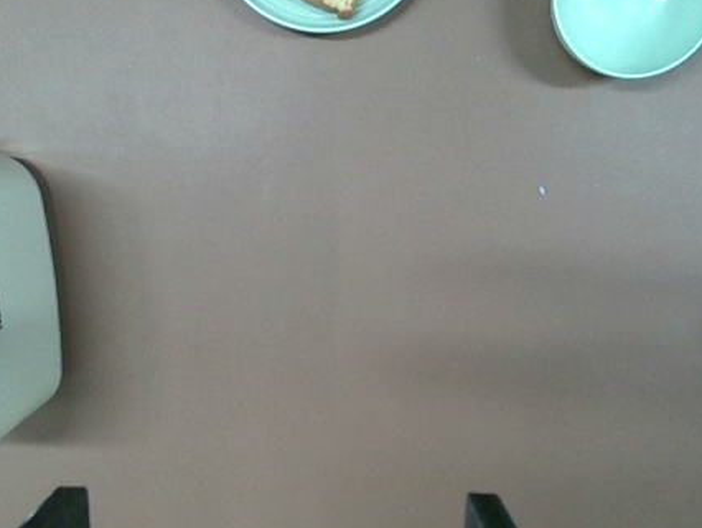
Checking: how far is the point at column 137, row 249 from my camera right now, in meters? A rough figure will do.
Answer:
0.61 m
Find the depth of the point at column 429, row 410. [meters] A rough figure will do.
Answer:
0.63 m
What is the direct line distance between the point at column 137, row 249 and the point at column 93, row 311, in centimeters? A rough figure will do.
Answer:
8 cm
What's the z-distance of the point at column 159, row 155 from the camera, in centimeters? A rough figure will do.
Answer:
59 cm
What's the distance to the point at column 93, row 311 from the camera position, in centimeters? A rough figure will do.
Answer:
62 cm
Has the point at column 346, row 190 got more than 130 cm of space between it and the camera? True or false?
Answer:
false
